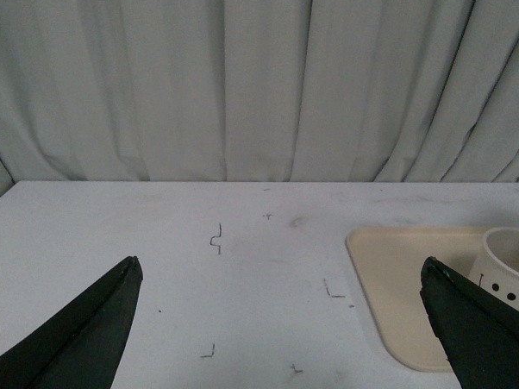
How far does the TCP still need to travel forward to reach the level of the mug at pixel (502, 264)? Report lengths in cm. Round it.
18cm
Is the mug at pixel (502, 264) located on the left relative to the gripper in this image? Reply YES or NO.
NO
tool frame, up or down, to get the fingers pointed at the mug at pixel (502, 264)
down
